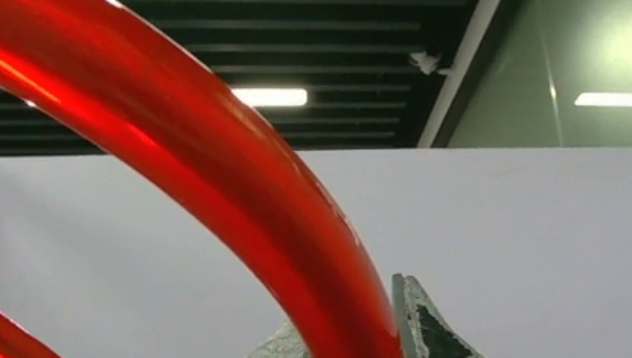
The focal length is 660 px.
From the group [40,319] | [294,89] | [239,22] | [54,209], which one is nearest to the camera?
[40,319]

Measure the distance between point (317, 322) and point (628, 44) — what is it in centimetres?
163.3

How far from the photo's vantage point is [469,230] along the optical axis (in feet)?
2.726

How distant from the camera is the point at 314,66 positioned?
230.2 centimetres

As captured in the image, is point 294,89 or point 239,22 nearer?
point 239,22

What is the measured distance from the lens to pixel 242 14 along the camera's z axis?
204.5 cm

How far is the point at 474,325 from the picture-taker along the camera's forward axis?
786 millimetres

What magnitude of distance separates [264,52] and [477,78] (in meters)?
0.720

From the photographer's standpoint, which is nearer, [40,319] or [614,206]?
[40,319]

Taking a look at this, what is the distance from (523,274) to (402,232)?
162mm

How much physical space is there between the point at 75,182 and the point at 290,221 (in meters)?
0.821

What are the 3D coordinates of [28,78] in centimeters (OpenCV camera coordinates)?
(-3.1, -1.1, 7.5)

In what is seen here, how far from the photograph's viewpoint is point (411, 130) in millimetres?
2585

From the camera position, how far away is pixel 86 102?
76 mm

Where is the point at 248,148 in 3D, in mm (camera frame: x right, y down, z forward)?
(-8, -4, 80)

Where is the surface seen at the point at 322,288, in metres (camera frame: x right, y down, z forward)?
(0.001, 0.014, 0.085)

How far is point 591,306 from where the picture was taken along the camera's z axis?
793mm

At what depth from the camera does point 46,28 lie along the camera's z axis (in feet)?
0.242

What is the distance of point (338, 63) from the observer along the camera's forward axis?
2.304 meters

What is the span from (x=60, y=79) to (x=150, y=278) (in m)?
0.759

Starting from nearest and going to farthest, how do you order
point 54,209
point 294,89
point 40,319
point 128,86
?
point 128,86
point 40,319
point 54,209
point 294,89

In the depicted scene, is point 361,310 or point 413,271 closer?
point 361,310

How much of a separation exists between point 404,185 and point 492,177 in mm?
119
